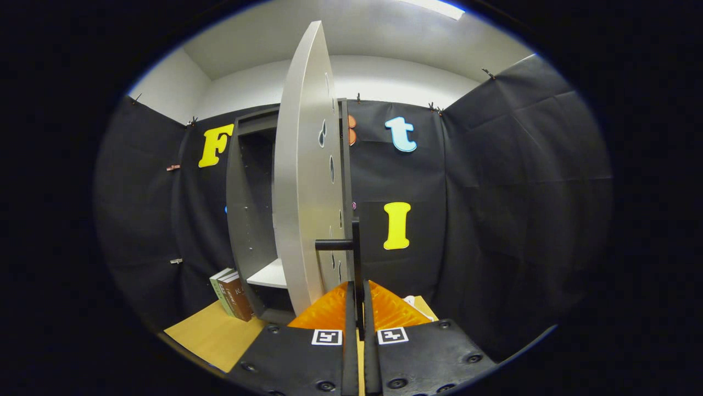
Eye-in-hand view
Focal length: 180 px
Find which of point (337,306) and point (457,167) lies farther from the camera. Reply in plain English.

Out of point (337,306) and point (457,167), the one further from the camera is point (457,167).

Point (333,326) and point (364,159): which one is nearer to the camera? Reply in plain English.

In the comparison between point (333,326) and point (364,159), the closer to the camera is point (333,326).

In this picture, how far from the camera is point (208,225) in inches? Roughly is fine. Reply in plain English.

Point (208,225) has a depth from the camera of 28 in.

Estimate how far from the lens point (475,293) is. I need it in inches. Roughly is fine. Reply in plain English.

The distance between the lens and point (475,293) is 27 in.

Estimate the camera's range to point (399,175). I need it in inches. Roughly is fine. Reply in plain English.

In this image, the depth of point (399,175) is roughly 34 in.

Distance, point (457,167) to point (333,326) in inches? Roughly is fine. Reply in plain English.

Point (457,167) and point (333,326) are 41 in apart.

